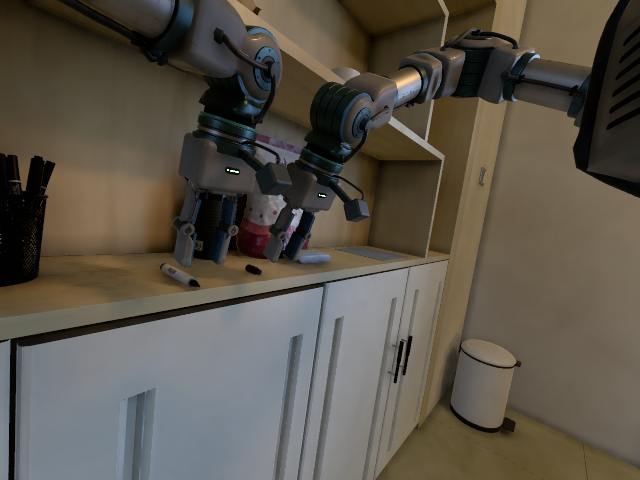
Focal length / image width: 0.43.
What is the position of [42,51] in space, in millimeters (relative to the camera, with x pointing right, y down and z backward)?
(-385, -261, -401)

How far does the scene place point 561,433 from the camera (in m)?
1.483

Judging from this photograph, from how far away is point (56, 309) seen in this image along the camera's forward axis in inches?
10.82

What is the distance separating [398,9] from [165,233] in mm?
864

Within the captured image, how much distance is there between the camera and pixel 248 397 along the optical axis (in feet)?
1.580

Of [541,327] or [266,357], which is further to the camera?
[541,327]

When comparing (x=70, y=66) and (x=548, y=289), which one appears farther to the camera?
(x=548, y=289)

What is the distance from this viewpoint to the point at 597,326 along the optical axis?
4.604ft

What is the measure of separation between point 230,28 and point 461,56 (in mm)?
402

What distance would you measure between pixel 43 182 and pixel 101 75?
0.223 meters

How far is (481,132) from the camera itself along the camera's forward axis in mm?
1330

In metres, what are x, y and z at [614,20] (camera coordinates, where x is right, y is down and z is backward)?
(0.235, -0.175, -0.231)

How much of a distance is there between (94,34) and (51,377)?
480mm

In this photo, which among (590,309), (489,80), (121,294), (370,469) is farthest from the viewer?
(590,309)

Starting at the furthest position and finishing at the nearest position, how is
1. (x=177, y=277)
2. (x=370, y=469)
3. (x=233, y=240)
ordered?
(x=370, y=469) → (x=233, y=240) → (x=177, y=277)

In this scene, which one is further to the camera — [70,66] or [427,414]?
[427,414]

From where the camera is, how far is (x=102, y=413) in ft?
1.038

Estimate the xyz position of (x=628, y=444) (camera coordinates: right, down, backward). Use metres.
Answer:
(1.429, 0.947, -1.338)

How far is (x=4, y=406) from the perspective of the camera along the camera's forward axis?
0.256m

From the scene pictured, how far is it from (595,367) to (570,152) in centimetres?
106.9

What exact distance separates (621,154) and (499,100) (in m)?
0.361

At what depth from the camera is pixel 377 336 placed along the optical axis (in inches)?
32.83

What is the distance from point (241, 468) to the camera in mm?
498
